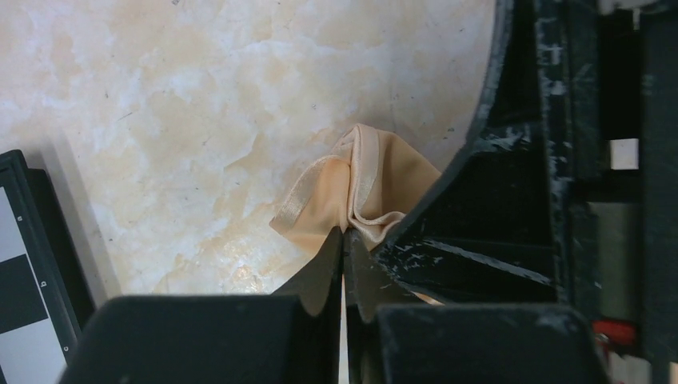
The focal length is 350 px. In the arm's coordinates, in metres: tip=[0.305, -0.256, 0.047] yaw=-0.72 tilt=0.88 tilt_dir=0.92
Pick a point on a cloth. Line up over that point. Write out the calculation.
Cloth: at (363, 184)
Going straight down, the gripper lands at: (349, 229)
Error right in the picture ≈ 0.007 m
Error up in the picture ≈ 0.022 m
Picture right, in the arm's axes = (cos(yaw), sin(yaw)) = (cos(-0.72), sin(-0.72)) = (0.752, -0.659)
Picture up, in the arm's axes = (-sin(yaw), cos(yaw)) = (0.659, 0.752)
Move = error right × picture right + error up × picture up = 0.007 × (0.752, -0.659) + 0.022 × (0.659, 0.752) = (0.020, 0.012) m
Target = tip + move = (0.305, -0.256) + (0.020, 0.012) = (0.325, -0.244) m
Distance to move = √(0.020² + 0.012²) = 0.023 m
Lined up already (within 0.02 m)? 0.023 ≥ 0.02, so no
